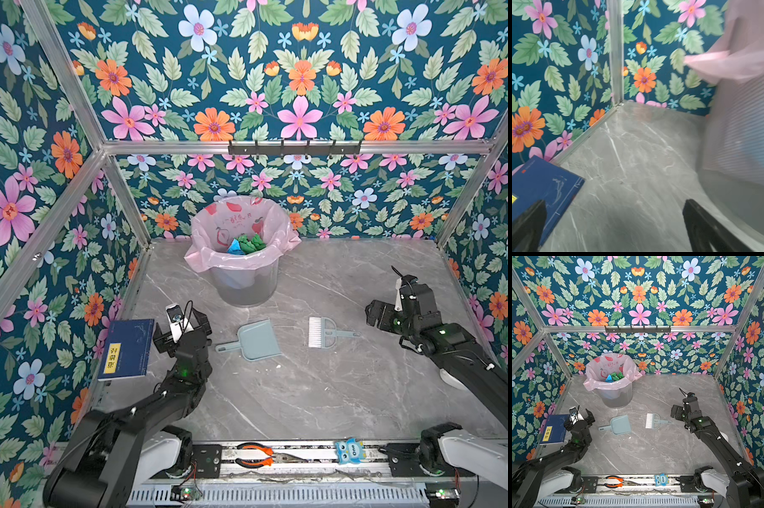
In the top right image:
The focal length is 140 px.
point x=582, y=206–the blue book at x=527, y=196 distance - 10 cm
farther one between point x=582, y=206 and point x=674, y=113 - Point x=674, y=113
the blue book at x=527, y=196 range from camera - 22 cm
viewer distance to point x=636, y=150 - 35 cm
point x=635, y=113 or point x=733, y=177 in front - Point x=733, y=177
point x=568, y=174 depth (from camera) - 26 cm
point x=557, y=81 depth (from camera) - 33 cm
